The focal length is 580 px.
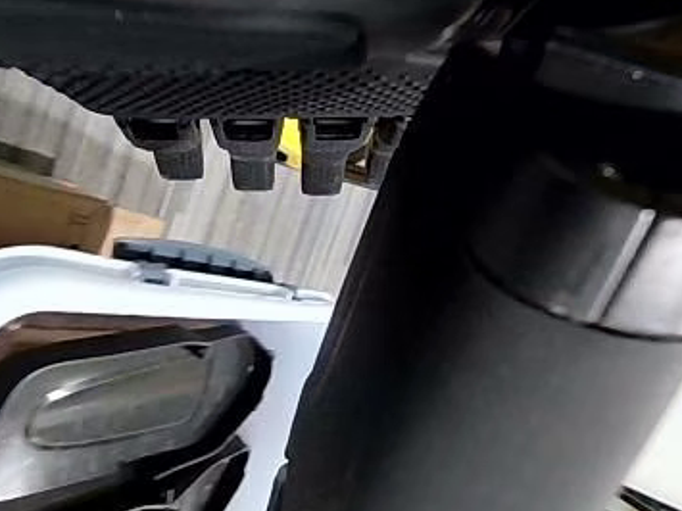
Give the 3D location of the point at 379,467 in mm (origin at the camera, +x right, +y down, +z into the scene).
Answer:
(5, 30, 84)

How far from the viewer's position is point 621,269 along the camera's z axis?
63 millimetres

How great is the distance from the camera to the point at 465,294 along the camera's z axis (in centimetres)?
7.0

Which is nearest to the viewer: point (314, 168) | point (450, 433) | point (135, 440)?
point (450, 433)

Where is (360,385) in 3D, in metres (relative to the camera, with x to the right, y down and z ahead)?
(0.003, 0.018, 0.084)

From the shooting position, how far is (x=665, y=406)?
3.16 inches

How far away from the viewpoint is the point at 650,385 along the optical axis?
7.5 cm

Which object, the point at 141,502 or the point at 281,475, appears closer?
the point at 281,475

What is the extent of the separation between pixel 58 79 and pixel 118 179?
0.85 m

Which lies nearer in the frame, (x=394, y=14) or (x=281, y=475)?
(x=394, y=14)

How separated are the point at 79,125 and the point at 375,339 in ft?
2.67

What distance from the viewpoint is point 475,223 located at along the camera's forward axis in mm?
67

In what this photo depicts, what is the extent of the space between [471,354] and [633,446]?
2.7cm

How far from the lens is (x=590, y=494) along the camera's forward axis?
0.270 ft

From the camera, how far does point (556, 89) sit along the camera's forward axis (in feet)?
0.21

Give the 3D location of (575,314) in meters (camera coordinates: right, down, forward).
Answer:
(0.026, 0.006, 0.067)

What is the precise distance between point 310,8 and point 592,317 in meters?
0.04

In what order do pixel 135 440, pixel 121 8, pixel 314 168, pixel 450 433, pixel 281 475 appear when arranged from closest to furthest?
1. pixel 121 8
2. pixel 450 433
3. pixel 281 475
4. pixel 314 168
5. pixel 135 440

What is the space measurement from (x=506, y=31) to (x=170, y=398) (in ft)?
1.56

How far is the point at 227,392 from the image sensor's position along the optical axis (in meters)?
0.56

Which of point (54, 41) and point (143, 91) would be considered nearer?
point (54, 41)

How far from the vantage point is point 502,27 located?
0.06 metres

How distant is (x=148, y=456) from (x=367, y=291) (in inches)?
18.36
